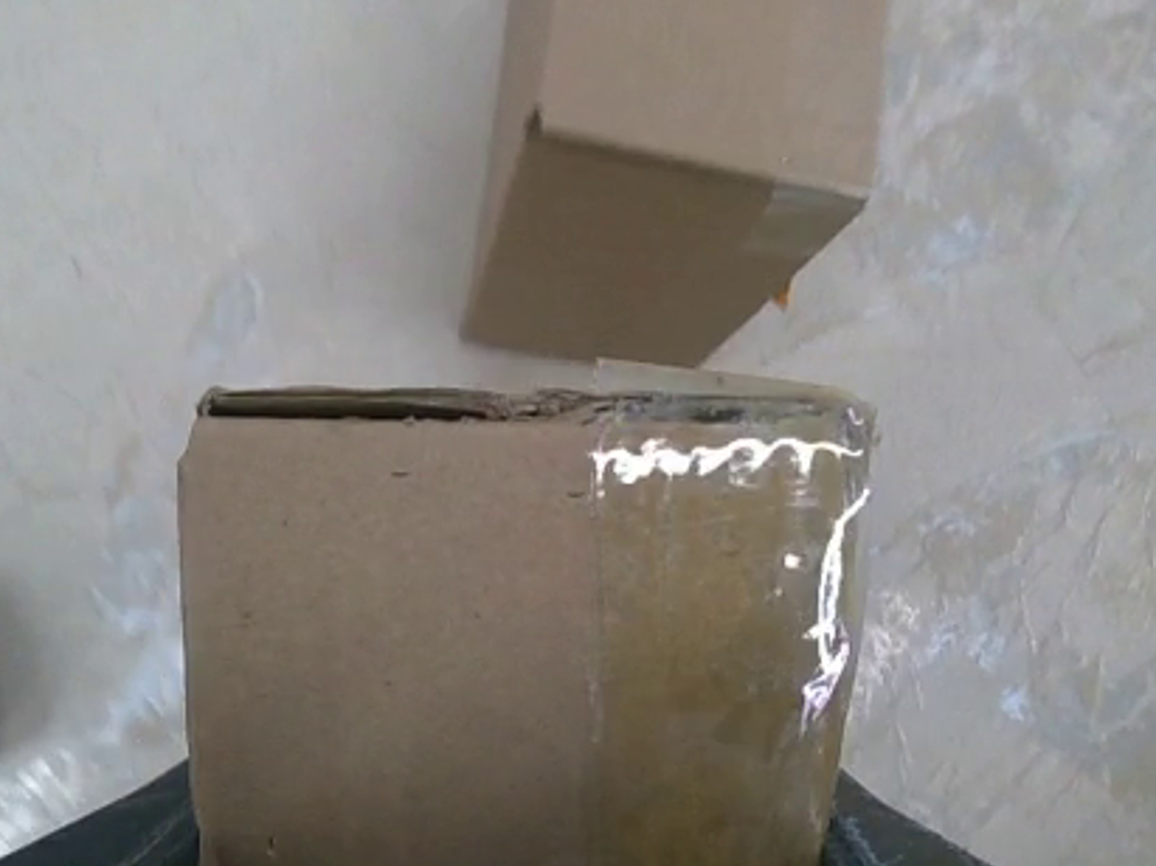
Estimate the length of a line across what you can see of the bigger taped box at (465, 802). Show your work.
True size ≈ 5.7 cm
Edge pixels: (195, 802), (828, 802)
Apparent size = 828 - 195 = 633 px
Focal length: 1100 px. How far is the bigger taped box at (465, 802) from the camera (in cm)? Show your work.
Distance = focal length × true size / apparent size = 1100 × 5.7 / 633 = 9.9 cm
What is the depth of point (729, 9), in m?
0.19
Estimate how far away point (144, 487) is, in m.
0.26
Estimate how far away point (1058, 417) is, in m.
0.31
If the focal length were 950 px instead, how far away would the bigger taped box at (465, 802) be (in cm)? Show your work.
Distance = focal length × true size / apparent size = 950 × 5.7 / 633 = 8.6 cm
